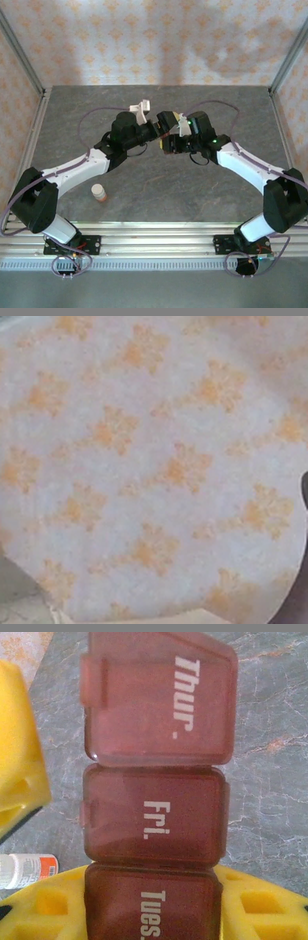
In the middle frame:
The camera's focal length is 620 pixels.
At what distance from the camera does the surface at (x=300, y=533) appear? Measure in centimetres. Roughly 64.3 centimetres from the viewpoint.
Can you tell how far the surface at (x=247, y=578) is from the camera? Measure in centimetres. Roughly 64.8 centimetres.
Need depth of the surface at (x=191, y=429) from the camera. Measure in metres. 0.684 metres, roughly.
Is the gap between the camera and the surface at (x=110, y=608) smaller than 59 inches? Yes.
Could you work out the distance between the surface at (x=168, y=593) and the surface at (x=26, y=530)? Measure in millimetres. Somewhere around 184 millimetres.
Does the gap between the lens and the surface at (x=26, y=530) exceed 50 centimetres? Yes.
